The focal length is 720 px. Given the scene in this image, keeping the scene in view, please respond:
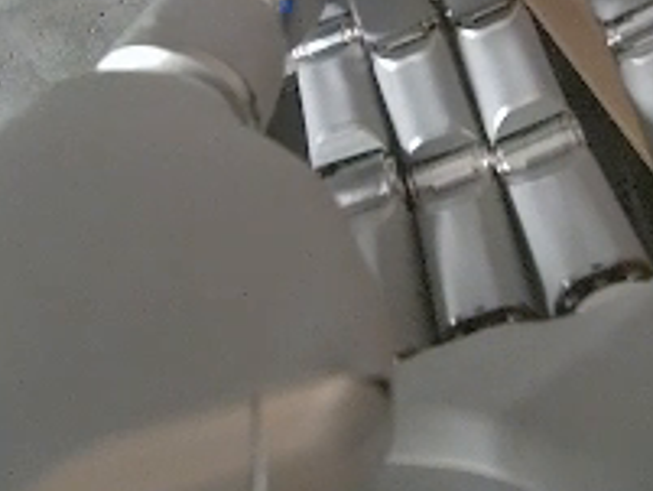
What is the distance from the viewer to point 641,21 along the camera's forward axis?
127 mm

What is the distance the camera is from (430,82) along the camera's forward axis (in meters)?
0.125

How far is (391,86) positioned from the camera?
127mm

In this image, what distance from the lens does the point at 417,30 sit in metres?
0.126
